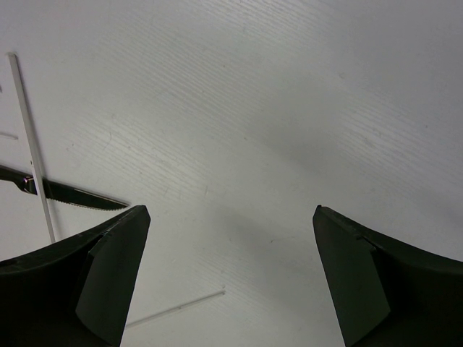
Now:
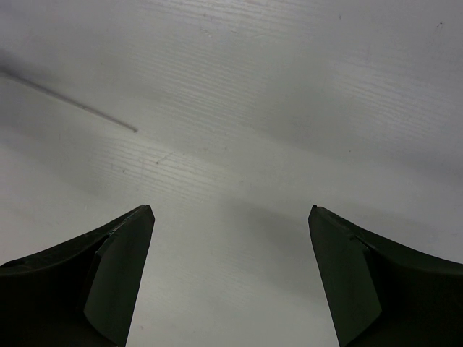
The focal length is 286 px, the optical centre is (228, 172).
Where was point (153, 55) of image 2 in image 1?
[306, 148]
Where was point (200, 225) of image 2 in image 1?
[296, 304]
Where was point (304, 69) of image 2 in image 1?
[455, 202]
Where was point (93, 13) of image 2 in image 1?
[254, 91]
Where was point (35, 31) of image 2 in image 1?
[177, 87]
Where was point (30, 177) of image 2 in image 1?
hidden
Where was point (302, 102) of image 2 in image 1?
[442, 228]
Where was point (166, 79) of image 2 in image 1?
[312, 172]
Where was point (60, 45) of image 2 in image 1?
[202, 108]
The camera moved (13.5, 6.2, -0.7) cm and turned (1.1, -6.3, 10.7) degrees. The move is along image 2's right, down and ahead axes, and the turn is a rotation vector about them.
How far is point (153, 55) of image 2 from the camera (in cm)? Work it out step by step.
Same point in image 1: (306, 148)
Lens distortion: small
Without the rotation = (306, 148) rotated by (-1.1, 6.3, -10.7) degrees = (335, 135)
Parallax in x = 335 - 153 = 182 px
Pixels from centre = 335 - 228 = 107 px
Depth = (focal length · move right - pixels from centre · move ahead) / parallax = (286 · 13.5 - 107 · (-0.7)) / 182 = (3861 - (-74.9)) / 182 = 3935.9 / 182 = 21.6 cm
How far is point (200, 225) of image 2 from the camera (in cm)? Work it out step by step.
Same point in image 1: (296, 304)
Lens distortion: small
Without the rotation = (296, 304) rotated by (-1.1, 6.3, -10.7) degrees = (356, 297)
Parallax in x = 356 - 200 = 156 px
Pixels from centre = 356 - 228 = 128 px
Depth = (focal length · move right - pixels from centre · move ahead) / parallax = (286 · 13.5 - 128 · (-0.7)) / 156 = (3861 - (-89.6)) / 156 = 3950.6 / 156 = 25.3 cm
